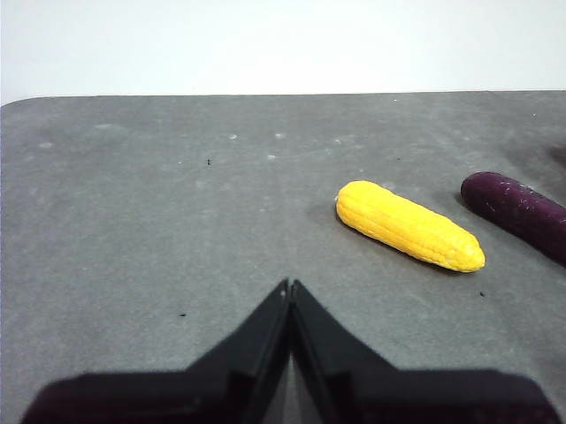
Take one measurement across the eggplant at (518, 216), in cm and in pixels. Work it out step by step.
Physical size: about 4.3 cm
Edges: (509, 232), (534, 191)
Size in the image = sqrt((534 - 509)^2 + (232 - 191)^2) = 48 px
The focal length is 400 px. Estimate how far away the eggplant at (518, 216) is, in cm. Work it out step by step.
Depth = focal length * physical size / size in the image = 400 * 4.3 / 48 = 35.8 cm
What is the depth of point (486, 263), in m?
0.333
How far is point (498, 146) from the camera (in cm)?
54.2
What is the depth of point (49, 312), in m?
0.276
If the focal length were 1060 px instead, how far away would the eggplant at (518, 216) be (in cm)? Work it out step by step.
Depth = focal length * physical size / size in the image = 1060 * 4.3 / 48 = 95.0 cm
